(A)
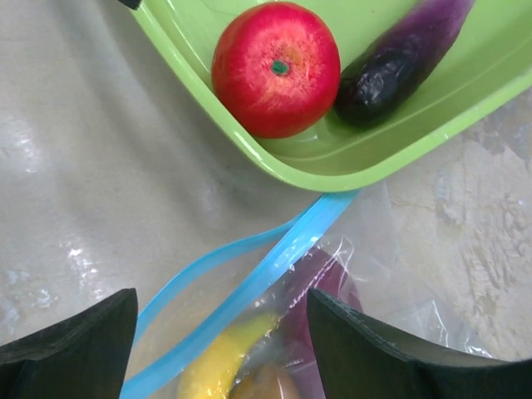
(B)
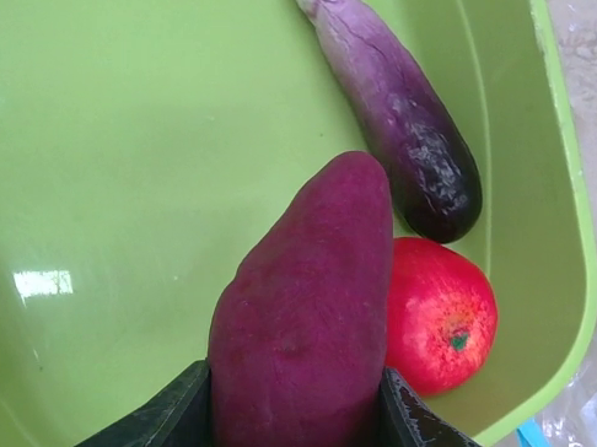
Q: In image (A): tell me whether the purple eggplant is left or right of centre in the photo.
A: Right
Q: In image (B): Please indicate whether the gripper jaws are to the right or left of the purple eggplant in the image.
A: Left
